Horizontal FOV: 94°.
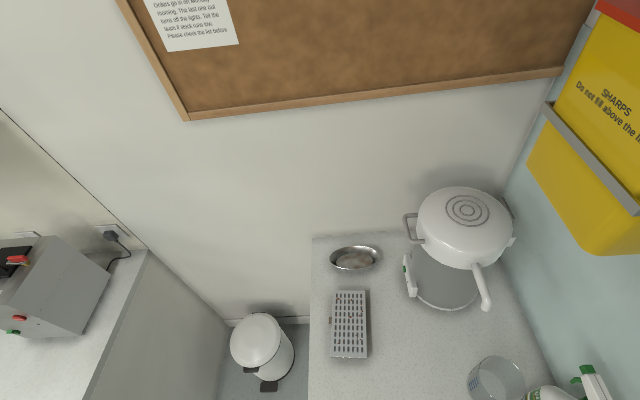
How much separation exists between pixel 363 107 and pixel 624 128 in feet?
1.542

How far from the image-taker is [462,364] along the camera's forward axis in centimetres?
78.6

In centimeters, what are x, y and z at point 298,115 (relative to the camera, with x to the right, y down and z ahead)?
(-5.3, -20.7, 72.9)

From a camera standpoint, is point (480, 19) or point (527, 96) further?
point (527, 96)

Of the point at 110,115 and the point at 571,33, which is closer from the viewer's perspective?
the point at 571,33

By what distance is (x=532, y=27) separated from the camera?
1.858ft

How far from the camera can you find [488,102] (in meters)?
0.701

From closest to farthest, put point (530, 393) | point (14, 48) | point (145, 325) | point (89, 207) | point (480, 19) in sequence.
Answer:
point (480, 19) → point (14, 48) → point (530, 393) → point (89, 207) → point (145, 325)

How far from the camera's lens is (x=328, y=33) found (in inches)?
22.66

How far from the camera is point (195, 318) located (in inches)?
58.18

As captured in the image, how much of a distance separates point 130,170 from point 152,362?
0.774 meters

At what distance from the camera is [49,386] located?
892mm

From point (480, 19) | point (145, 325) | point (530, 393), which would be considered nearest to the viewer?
point (480, 19)

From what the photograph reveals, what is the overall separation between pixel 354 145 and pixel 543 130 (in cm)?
42.2

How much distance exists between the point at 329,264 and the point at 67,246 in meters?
0.850

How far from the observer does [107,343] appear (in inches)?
37.71

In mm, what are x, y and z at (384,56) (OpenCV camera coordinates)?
(132, -293, 608)

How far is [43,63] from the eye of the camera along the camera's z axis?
63.5cm

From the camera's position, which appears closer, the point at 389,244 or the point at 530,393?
the point at 530,393

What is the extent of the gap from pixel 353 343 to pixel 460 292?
32.1cm

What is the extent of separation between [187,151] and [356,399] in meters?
0.792

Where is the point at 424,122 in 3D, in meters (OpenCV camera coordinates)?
(0.260, -0.193, 0.743)

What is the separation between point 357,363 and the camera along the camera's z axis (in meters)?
0.821
